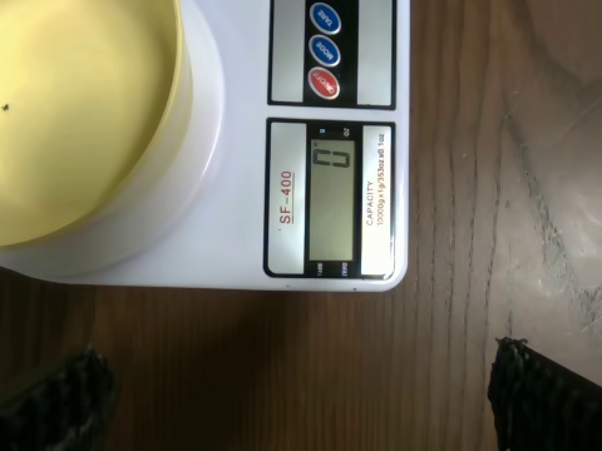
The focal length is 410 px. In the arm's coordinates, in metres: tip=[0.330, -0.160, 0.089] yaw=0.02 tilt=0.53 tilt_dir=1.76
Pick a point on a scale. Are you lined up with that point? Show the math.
Scale: pixel (272, 213)
Going straight down, the gripper lands at: (320, 311)
Error right in the picture: about -0.020 m
Error up in the picture: about 0.044 m
Picture right, in the arm's axes = (cos(yaw), sin(yaw)) = (cos(0.02), sin(0.02)) = (1.000, 0.020)
Picture up, in the arm's axes = (-sin(yaw), cos(yaw)) = (-0.020, 1.000)
Move = error right * picture right + error up * picture up = -0.020 * (1.000, 0.020) + 0.044 * (-0.020, 1.000) = (-0.021, 0.044) m
New position = tip + move = (0.330, -0.160) + (-0.021, 0.044) = (0.309, -0.116) m
Length of the move = sqrt((-0.021)^2 + 0.044^2) = 0.049 m
Lined up (within 0.02 m)? 0.049 >= 0.02, so no
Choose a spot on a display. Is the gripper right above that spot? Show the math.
Display: pixel (331, 152)
Going straight down, the gripper lands at: (320, 311)
Error right in the picture: about 0.004 m
Error up in the picture: about 0.071 m
Picture right, in the arm's axes = (cos(yaw), sin(yaw)) = (cos(0.02), sin(0.02)) = (1.000, 0.020)
Picture up, in the arm's axes = (-sin(yaw), cos(yaw)) = (-0.020, 1.000)
Move = error right * picture right + error up * picture up = 0.004 * (1.000, 0.020) + 0.071 * (-0.020, 1.000) = (0.003, 0.071) m
New position = tip + move = (0.330, -0.160) + (0.003, 0.071) = (0.333, -0.089) m
Length of the move = sqrt(0.003^2 + 0.071^2) = 0.071 m
Lined up (within 0.02 m)? 0.071 >= 0.02, so no
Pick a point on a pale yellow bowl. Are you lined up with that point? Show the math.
Pale yellow bowl: pixel (39, 79)
Going straight down, the gripper lands at: (320, 311)
Error right in the picture: about -0.110 m
Error up in the picture: about 0.095 m
Picture right, in the arm's axes = (cos(yaw), sin(yaw)) = (cos(0.02), sin(0.02)) = (1.000, 0.020)
Picture up, in the arm's axes = (-sin(yaw), cos(yaw)) = (-0.020, 1.000)
Move = error right * picture right + error up * picture up = -0.110 * (1.000, 0.020) + 0.095 * (-0.020, 1.000) = (-0.112, 0.093) m
New position = tip + move = (0.330, -0.160) + (-0.112, 0.093) = (0.218, -0.067) m
Length of the move = sqrt((-0.112)^2 + 0.093^2) = 0.146 m
Lined up (within 0.02 m)? 0.146 >= 0.02, so no
